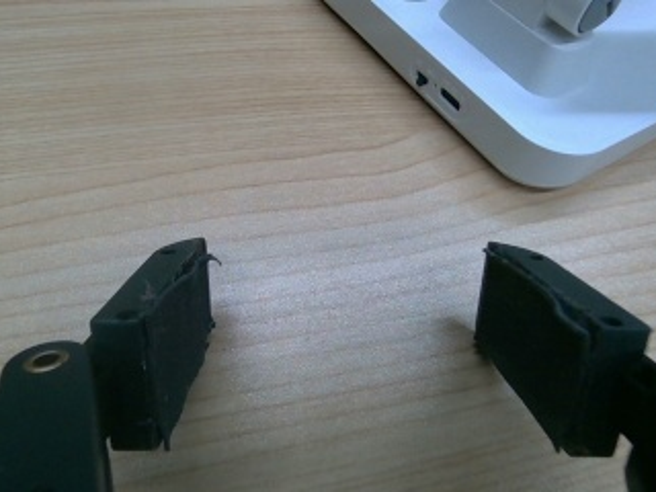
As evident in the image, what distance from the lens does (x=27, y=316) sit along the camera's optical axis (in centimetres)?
10.3

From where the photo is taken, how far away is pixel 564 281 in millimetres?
75

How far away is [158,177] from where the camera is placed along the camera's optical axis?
126mm

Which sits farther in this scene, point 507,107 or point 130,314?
point 507,107

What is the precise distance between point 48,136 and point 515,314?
0.452 feet

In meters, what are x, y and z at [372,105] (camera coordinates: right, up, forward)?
(0.014, 0.045, 0.145)

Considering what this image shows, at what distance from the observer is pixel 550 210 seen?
12.8 cm

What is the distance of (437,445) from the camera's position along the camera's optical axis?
0.10 meters

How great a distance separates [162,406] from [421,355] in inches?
2.37

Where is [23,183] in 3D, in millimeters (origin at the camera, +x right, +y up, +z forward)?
(-88, 18, 122)

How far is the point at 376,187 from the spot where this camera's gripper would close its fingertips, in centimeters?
3.0

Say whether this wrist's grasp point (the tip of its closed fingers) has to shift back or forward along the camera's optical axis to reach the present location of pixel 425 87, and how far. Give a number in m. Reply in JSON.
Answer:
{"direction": "forward", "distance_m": 0.028}

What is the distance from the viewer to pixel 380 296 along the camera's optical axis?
0.368 ft

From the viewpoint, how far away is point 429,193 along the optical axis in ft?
0.42

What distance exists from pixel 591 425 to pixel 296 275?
0.07 m

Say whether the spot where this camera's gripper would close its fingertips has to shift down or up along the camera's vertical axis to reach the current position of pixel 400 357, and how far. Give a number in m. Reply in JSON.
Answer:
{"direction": "down", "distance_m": 0.018}

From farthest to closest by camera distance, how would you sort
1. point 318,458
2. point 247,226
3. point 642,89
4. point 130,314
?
point 642,89 → point 247,226 → point 318,458 → point 130,314

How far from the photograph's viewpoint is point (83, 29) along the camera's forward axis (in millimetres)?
158

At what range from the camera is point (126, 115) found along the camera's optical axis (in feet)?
0.45

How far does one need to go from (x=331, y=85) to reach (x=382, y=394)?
0.10m

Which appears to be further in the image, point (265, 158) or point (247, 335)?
point (265, 158)

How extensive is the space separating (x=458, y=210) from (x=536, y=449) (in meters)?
0.06

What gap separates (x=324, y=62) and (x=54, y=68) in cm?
9.3

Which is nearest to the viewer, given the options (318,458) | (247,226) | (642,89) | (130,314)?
(130,314)

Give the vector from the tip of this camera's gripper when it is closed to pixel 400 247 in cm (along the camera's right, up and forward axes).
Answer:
(1.6, 0.7, 0.5)

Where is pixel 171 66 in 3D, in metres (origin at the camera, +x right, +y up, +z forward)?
(-0.054, 0.062, 0.150)

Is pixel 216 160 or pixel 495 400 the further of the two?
pixel 216 160
